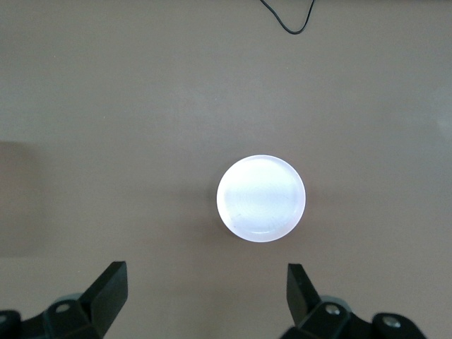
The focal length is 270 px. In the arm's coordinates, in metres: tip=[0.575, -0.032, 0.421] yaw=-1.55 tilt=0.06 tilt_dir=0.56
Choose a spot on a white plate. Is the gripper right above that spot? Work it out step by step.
White plate: at (261, 194)
Spot straight below the gripper: (226, 185)
Error right in the picture: about 0.074 m
Error up in the picture: about -0.021 m
Picture right, in the arm's axes = (cos(yaw), sin(yaw)) = (cos(-1.55), sin(-1.55)) = (0.021, -1.000)
Picture up, in the arm's axes = (-sin(yaw), cos(yaw)) = (1.000, 0.021)
Move = error right * picture right + error up * picture up = 0.074 * (0.021, -1.000) + (-0.021) * (1.000, 0.021) = (-0.019, -0.074) m
New position = tip + move = (0.575, -0.032) + (-0.019, -0.074) = (0.556, -0.106) m
Distance to move = sqrt((-0.019)^2 + (-0.074)^2) = 0.076 m
Lined up (within 0.02 m)? 0.076 >= 0.02, so no
